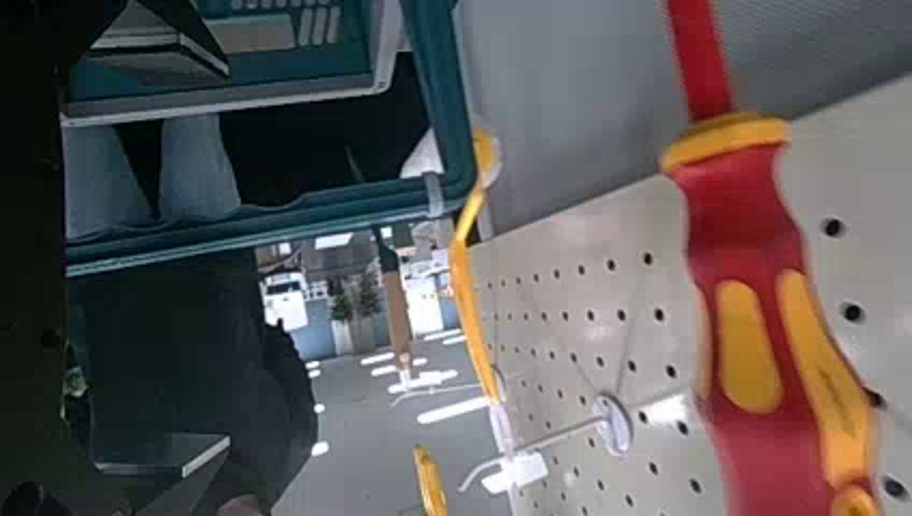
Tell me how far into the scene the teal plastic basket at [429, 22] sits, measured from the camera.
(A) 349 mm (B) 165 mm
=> B
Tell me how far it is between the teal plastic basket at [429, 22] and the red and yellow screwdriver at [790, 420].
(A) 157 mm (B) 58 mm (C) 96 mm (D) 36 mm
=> A
